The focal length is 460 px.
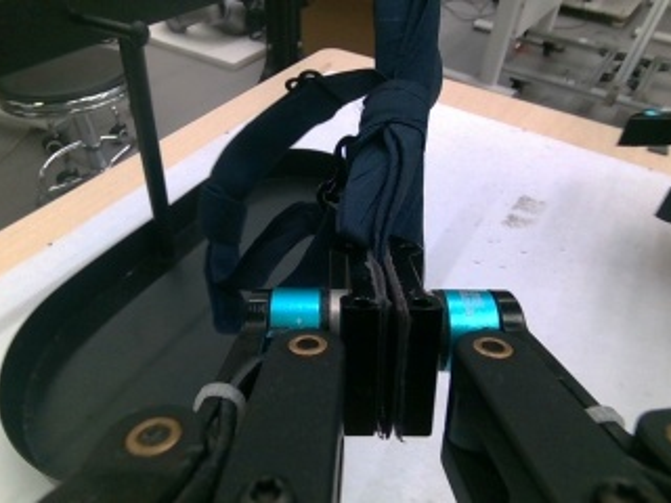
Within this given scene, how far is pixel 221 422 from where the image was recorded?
2.43 inches

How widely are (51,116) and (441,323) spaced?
3.848 feet

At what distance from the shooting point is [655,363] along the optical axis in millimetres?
295

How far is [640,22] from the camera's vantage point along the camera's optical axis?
2633 mm

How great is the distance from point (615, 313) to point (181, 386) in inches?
11.68

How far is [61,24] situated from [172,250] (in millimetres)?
179

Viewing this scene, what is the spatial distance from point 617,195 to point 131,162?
46.7 centimetres

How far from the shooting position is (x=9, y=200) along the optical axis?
4.540 ft

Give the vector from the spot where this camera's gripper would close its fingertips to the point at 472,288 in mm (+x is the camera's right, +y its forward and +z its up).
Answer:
(94, 225, -20)

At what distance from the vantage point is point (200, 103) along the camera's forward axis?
74.74 inches

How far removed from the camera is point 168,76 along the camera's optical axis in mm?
2060

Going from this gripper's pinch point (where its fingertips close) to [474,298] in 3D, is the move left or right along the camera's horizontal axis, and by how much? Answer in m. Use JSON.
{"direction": "right", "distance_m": 0.020}

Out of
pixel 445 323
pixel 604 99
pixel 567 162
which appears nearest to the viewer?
pixel 445 323

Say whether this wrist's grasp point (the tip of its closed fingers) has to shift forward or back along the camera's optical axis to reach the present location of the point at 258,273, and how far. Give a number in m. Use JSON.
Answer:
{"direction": "forward", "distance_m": 0.054}

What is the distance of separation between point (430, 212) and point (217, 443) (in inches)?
13.87

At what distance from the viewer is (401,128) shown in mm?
112

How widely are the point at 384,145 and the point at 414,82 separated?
2.6cm

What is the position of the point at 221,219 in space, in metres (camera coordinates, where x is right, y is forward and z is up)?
(-0.041, 0.161, 0.012)

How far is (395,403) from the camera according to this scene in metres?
0.088

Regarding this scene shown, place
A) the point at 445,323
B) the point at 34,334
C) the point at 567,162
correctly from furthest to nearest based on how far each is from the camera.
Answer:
the point at 567,162 > the point at 34,334 > the point at 445,323

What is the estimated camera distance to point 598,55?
2.282 metres

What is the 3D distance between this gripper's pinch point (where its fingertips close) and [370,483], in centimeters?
16.6

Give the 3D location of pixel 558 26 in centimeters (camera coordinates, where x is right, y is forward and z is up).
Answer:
(122.9, 251.2, 124.3)

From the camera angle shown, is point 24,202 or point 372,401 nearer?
point 372,401

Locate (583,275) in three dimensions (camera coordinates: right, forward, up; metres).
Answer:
(0.188, 0.347, -0.018)

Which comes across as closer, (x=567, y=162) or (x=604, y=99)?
(x=567, y=162)

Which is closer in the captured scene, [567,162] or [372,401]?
[372,401]
